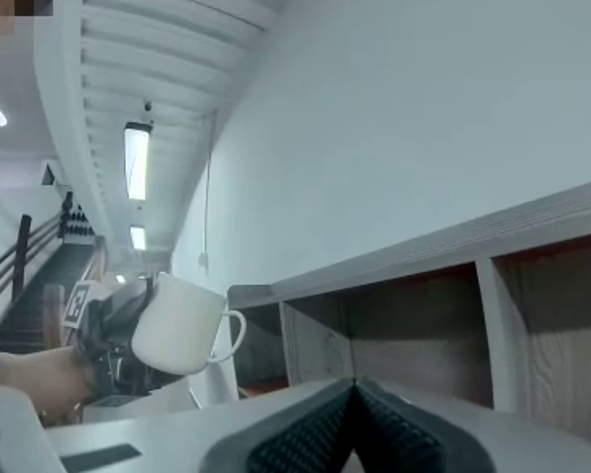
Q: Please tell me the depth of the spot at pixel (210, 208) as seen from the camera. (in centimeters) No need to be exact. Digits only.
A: 166
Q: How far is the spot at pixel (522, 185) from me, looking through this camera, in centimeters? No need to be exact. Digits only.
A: 21
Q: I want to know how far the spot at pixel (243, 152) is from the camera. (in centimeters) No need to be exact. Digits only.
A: 115
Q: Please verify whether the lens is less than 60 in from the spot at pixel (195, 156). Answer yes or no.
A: No.
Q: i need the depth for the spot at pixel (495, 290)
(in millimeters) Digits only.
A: 131
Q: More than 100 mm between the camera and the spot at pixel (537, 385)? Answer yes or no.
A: Yes.
